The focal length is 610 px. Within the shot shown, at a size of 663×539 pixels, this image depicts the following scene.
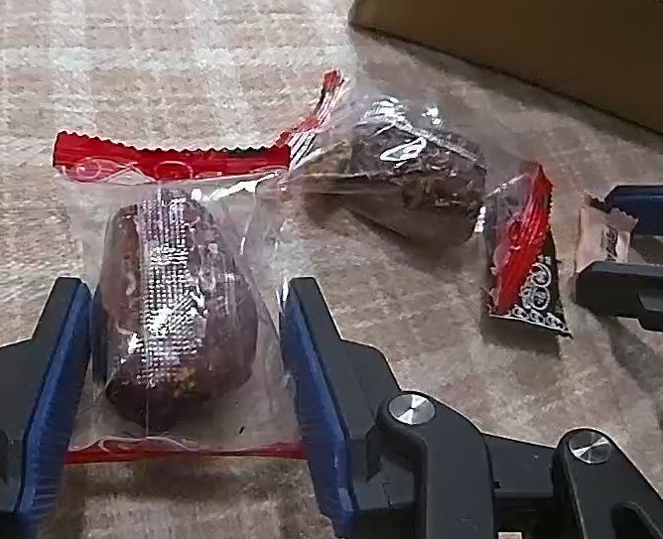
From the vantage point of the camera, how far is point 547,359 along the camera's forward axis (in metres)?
0.172

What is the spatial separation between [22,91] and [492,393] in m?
0.157

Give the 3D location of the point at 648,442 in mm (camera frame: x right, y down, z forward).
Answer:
(100, 57, 167)

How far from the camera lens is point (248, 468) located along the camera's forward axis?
13.0 centimetres

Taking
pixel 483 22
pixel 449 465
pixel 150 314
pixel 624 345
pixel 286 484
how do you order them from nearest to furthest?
pixel 449 465 < pixel 150 314 < pixel 286 484 < pixel 624 345 < pixel 483 22

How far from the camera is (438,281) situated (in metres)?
0.173

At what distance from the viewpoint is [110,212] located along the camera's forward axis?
124 millimetres

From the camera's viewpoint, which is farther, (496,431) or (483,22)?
(483,22)

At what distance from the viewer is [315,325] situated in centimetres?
10.9

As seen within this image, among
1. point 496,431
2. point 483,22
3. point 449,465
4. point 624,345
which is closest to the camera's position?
point 449,465

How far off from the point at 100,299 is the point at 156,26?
115 mm

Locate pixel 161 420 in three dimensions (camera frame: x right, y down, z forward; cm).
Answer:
(-3.1, 2.9, 11.1)

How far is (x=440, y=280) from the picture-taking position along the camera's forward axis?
0.567 feet

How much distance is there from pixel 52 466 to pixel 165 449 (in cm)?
3.7

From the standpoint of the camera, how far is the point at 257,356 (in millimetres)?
119

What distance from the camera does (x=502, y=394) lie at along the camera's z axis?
0.528 ft

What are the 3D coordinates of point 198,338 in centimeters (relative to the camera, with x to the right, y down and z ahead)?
(-2.4, 1.3, 11.1)

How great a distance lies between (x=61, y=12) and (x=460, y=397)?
171 mm

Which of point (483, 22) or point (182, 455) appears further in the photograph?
point (483, 22)

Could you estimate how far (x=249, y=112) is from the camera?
181 mm

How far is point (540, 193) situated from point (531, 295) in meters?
0.035

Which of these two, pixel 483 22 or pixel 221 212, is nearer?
pixel 221 212

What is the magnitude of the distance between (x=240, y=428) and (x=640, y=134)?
22.5 cm
